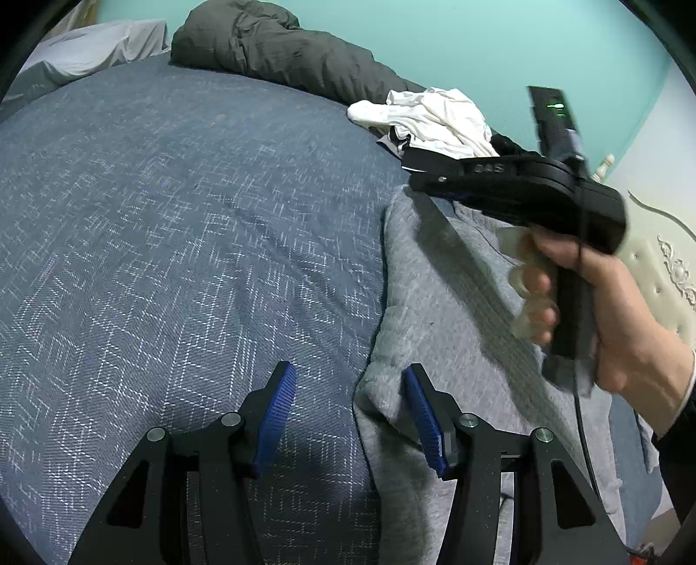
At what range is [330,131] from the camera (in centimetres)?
37.7

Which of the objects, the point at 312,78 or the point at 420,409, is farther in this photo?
the point at 312,78

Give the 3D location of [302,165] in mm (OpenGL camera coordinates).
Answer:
(-50, 138, -262)

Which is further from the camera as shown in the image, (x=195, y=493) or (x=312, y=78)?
(x=312, y=78)

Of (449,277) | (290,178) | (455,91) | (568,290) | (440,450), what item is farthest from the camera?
(455,91)

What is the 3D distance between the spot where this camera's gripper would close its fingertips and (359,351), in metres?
0.02

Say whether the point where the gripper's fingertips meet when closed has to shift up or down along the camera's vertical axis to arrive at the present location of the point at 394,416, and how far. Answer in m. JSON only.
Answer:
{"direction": "down", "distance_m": 0.022}

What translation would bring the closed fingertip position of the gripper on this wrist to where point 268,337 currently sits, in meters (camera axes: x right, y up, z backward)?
(-0.041, 0.012, 0.000)

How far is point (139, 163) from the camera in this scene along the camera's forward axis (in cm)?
16.3

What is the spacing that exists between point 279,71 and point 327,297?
0.64 meters

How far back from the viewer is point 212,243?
0.15 meters

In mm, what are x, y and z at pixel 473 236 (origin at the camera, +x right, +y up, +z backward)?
(162, 73, -312)

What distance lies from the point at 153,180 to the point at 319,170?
175 millimetres

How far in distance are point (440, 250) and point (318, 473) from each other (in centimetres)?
18.7

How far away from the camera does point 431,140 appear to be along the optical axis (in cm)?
41.5

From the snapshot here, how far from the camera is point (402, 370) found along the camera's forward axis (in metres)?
0.13

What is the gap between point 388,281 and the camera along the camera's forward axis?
7.30 inches

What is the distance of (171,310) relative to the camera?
0.11 meters

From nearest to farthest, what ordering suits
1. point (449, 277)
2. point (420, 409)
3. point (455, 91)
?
point (420, 409) → point (449, 277) → point (455, 91)

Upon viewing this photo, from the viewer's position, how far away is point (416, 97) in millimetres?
451

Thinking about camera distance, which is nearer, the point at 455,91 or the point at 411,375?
the point at 411,375

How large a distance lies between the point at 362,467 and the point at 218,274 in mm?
128

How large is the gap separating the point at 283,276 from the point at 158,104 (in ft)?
1.26

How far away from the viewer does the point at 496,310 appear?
0.21 meters

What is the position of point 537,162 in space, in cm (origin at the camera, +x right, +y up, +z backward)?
(9.9, 6.8, -10.1)

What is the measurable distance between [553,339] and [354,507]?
0.488ft

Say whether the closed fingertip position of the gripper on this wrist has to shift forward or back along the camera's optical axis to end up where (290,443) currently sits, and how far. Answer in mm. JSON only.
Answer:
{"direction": "back", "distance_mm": 26}
